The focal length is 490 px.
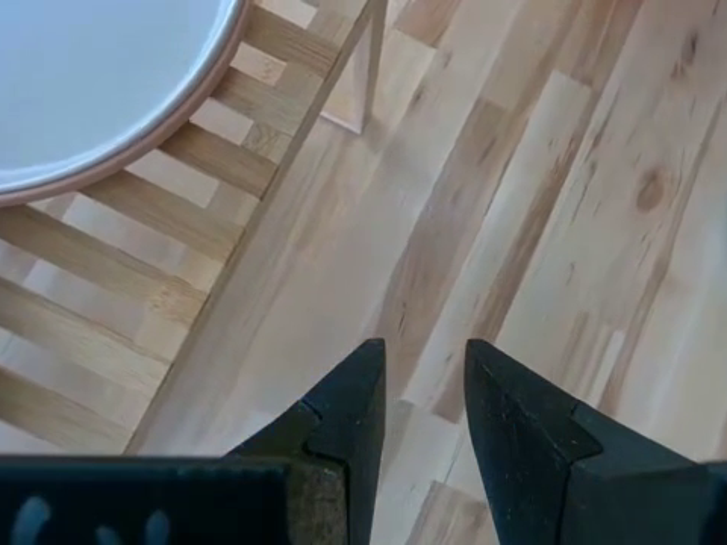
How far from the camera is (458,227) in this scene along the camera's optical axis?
0.361 metres

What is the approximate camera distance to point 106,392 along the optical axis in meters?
0.175

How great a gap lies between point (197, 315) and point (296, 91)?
93mm

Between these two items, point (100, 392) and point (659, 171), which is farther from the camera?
point (659, 171)

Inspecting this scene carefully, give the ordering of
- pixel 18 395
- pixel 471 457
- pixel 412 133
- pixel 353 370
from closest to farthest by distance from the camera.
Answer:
pixel 353 370
pixel 18 395
pixel 471 457
pixel 412 133

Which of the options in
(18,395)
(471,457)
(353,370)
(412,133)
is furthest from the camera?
(412,133)

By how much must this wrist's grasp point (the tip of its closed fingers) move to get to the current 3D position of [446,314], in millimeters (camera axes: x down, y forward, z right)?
(10, 243, 45)

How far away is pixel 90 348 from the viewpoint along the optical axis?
0.578ft

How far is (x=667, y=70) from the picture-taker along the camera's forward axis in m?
0.384

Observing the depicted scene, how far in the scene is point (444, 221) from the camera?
1.184ft

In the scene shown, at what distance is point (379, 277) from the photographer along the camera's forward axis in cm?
35.4

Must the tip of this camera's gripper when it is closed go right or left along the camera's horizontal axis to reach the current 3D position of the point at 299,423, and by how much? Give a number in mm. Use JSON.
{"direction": "left", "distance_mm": 24}

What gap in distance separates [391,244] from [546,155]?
0.139 metres

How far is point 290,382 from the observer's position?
1.122 ft

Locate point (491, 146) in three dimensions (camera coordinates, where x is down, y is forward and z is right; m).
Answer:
(-0.096, 0.370, 0.098)

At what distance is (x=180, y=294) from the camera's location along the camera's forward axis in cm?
18.0

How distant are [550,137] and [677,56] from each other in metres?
0.133

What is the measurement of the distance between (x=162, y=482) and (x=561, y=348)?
0.357 m

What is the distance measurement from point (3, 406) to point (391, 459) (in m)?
0.234

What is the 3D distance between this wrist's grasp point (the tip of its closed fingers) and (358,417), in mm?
43

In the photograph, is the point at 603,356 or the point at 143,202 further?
the point at 603,356

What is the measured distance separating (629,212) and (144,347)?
0.348 metres

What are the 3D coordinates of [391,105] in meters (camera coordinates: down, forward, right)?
(-0.126, 0.371, 0.021)

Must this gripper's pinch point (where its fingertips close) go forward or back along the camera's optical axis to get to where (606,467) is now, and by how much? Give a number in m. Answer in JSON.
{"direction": "back", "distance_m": 0.054}

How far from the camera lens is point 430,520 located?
0.334 meters

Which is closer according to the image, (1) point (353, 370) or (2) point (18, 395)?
(1) point (353, 370)

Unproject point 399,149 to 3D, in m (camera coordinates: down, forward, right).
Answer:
(-0.092, 0.367, 0.027)
